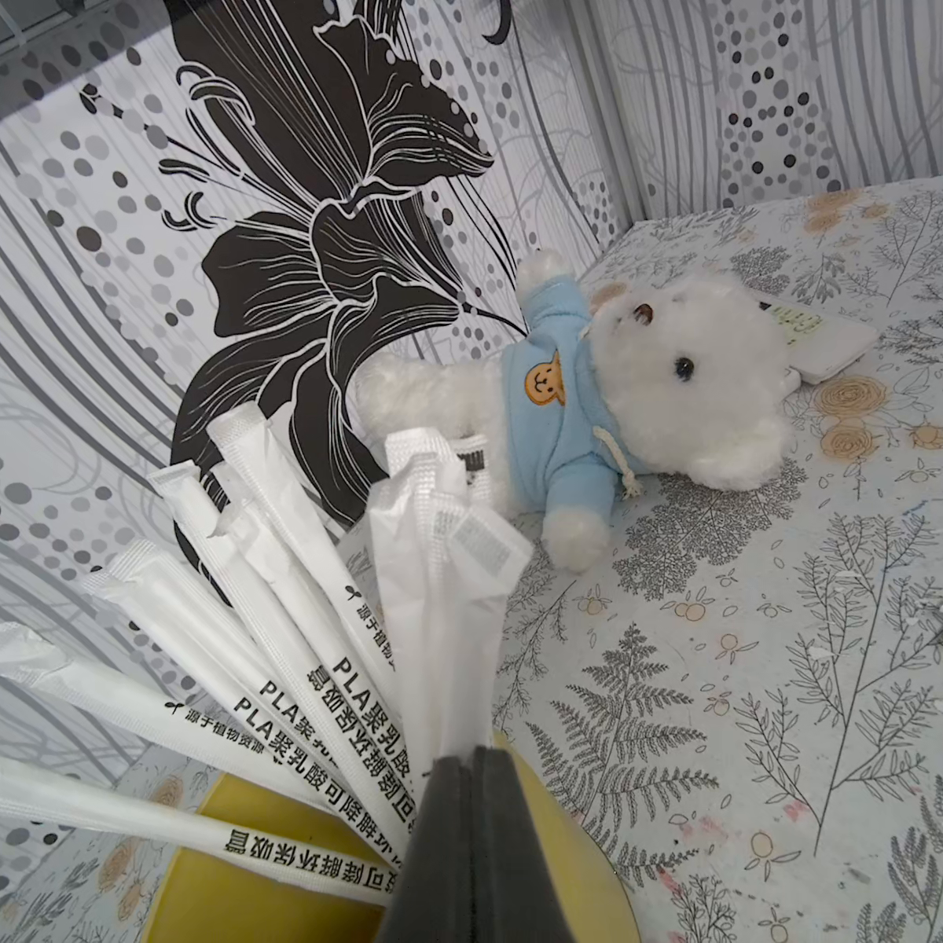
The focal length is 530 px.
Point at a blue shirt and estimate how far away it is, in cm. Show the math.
Pixel: (562, 463)
Edges: (552, 279), (569, 505)
Size in the image = sqrt((569 - 552)^2 + (505 - 279)^2) = 227 px
Real size ≈ 15.9 cm
Distance = focal length * real size / size in the image = 530 * 15.9 / 227 = 37.1 cm
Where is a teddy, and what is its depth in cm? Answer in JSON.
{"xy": [636, 387], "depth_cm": 32.3}
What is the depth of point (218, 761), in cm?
16.7
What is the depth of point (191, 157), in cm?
42.7
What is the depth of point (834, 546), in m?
0.293
